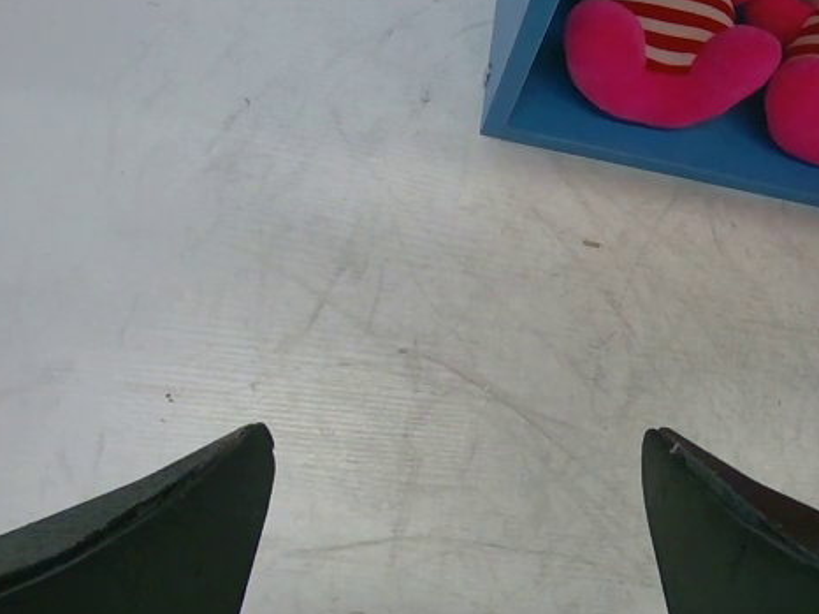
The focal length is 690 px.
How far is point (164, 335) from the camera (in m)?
0.333
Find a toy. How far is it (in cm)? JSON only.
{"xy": [659, 55], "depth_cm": 34.6}
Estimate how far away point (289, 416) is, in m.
0.337
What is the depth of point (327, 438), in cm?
33.8
